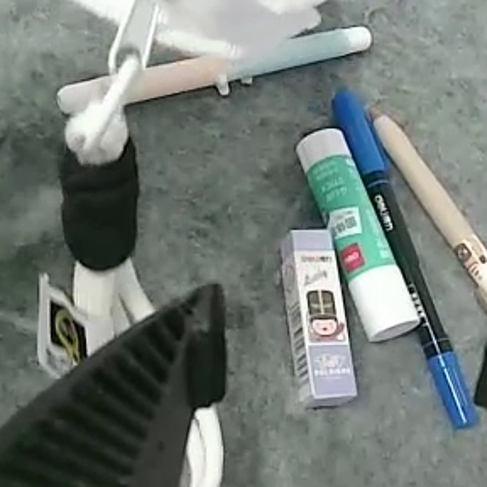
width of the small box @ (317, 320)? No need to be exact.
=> Approx. 0.02 meters
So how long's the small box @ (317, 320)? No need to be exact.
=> Approx. 0.06 meters
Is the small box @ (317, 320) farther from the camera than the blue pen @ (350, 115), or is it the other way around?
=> The blue pen
